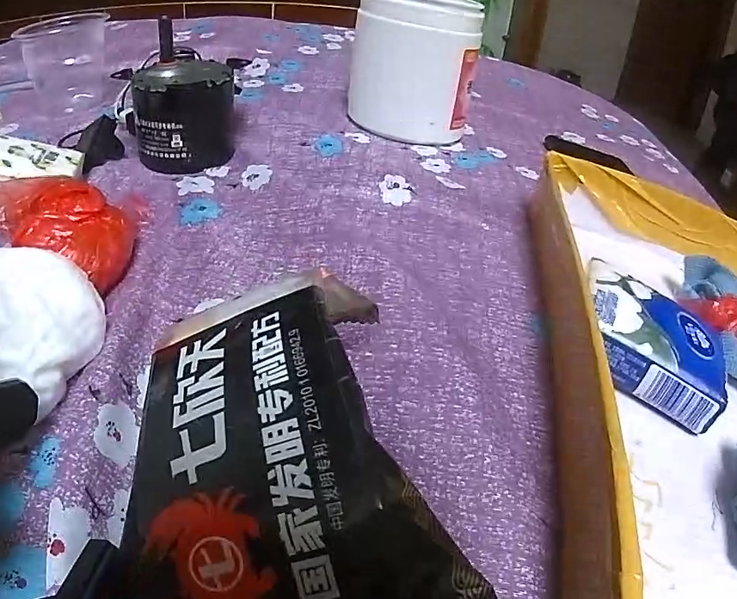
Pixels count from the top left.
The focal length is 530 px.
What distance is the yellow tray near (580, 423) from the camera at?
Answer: 14.8 centimeters
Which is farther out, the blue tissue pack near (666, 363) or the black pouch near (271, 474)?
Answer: the blue tissue pack
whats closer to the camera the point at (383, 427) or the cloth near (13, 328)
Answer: the cloth near (13, 328)
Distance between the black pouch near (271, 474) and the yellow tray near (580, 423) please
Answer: 10.0 centimeters
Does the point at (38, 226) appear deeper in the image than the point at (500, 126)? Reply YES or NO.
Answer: NO
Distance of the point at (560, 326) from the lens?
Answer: 19.6 centimeters
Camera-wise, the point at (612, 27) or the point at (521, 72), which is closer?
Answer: the point at (521, 72)
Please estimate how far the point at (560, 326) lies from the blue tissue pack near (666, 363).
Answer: 4.5 centimeters
